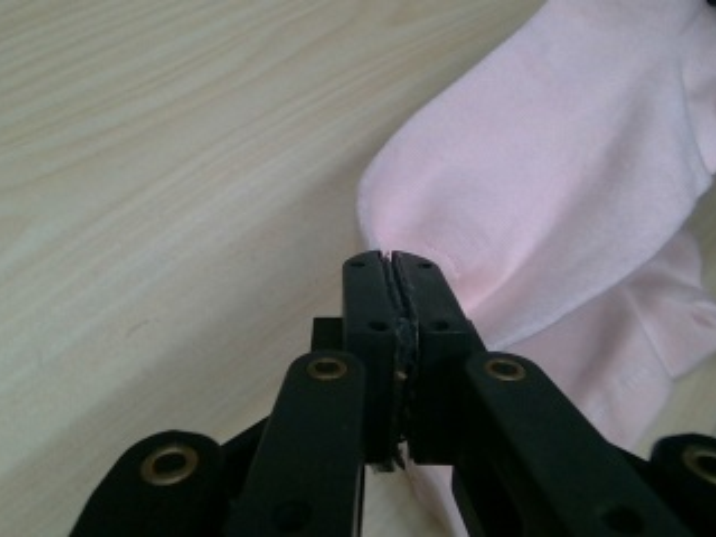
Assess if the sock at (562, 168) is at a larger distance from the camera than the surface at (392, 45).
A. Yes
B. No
B
